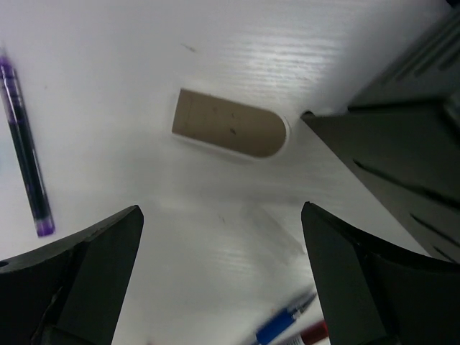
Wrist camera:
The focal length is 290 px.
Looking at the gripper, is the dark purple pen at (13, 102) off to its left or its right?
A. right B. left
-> B
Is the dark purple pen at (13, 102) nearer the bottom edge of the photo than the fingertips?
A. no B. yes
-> A
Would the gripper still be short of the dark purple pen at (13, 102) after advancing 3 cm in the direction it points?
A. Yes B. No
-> A
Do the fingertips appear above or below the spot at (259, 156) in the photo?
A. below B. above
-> A
